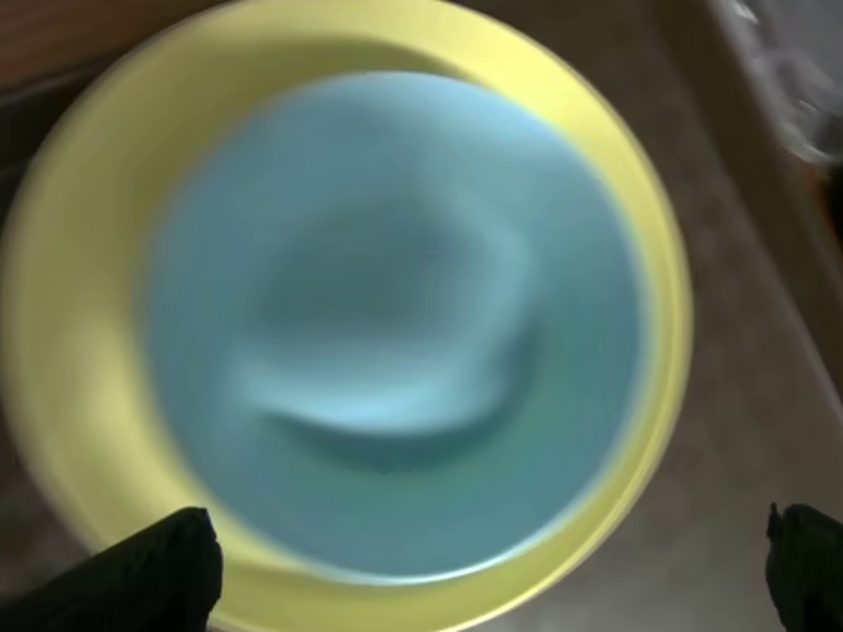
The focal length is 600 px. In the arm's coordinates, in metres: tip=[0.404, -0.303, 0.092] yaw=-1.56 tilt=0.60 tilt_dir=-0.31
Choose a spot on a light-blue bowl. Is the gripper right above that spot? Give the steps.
Light-blue bowl: at (396, 328)
Spot straight below the gripper: (424, 474)
Offset right in the image ≈ -0.009 m
Offset up in the image ≈ 0.043 m
Image right, in the arm's axes = (cos(yaw), sin(yaw)) = (cos(-1.56), sin(-1.56)) = (0.011, -1.000)
Image up, in the arm's axes = (-sin(yaw), cos(yaw)) = (1.000, 0.011)
Move = offset right × image right + offset up × image up = -0.009 × (0.011, -1.000) + 0.043 × (1.000, 0.011) = (0.043, 0.009) m
Goal = tip + move = (0.404, -0.303) + (0.043, 0.009) = (0.447, -0.294) m
Distance to move = √(0.043² + 0.009²) = 0.044 m
Lined up (within 0.02 m)? 0.044 ≥ 0.02, so no
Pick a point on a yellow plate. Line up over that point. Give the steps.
Yellow plate: at (151, 118)
Spot straight below the gripper: (424, 474)
Offset right in the image ≈ -0.078 m
Offset up in the image ≈ 0.098 m
Image right, in the arm's axes = (cos(yaw), sin(yaw)) = (cos(-1.56), sin(-1.56)) = (0.011, -1.000)
Image up, in the arm's axes = (-sin(yaw), cos(yaw)) = (1.000, 0.011)
Move = offset right × image right + offset up × image up = -0.078 × (0.011, -1.000) + 0.098 × (1.000, 0.011) = (0.097, 0.079) m
Goal = tip + move = (0.404, -0.303) + (0.097, 0.079) = (0.501, -0.224) m
Distance to move = √(0.097² + 0.079²) = 0.125 m
Lined up to begin with (within 0.02 m)? 0.125 ≥ 0.02, so no
